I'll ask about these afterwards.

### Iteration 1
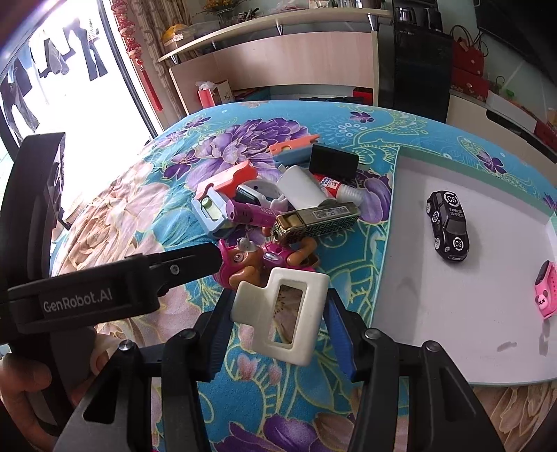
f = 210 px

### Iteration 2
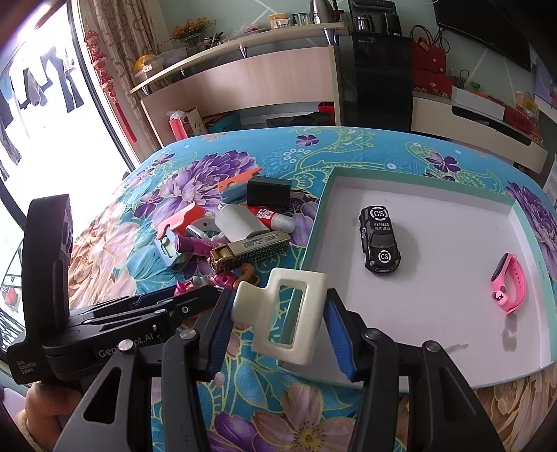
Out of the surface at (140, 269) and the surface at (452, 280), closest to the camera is the surface at (452, 280).
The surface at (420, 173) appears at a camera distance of 0.26 m.
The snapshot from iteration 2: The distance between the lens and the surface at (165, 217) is 0.30 m.
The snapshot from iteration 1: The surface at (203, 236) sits 0.21 m from the camera.
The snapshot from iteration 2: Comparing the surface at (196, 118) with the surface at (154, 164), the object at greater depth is the surface at (196, 118).
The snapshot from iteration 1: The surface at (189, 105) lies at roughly 1.19 m from the camera.
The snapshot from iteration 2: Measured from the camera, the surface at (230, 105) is 1.40 m away.
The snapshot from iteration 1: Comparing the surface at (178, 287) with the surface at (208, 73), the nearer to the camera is the surface at (178, 287).
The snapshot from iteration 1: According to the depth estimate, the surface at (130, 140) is 1.32 m from the camera.
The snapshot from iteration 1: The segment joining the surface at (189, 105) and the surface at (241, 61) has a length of 0.53 m.
